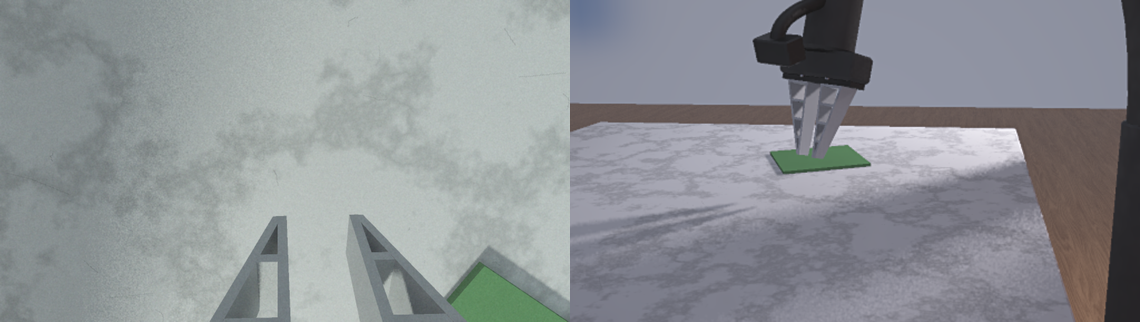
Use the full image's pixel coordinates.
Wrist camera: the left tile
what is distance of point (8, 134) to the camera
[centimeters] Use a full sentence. From where the picture was taken, point (8, 134) is about 13 cm away.
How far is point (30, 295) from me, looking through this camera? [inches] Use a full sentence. Along the camera's viewing axis, point (30, 295) is 6 in out.
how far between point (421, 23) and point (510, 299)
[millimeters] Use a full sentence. The estimated distance from point (510, 299) to point (421, 23) is 118 mm.
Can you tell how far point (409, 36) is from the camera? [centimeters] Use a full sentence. Point (409, 36) is at a depth of 13 cm.
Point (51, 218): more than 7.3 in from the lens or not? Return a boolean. false
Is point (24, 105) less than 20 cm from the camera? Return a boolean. true
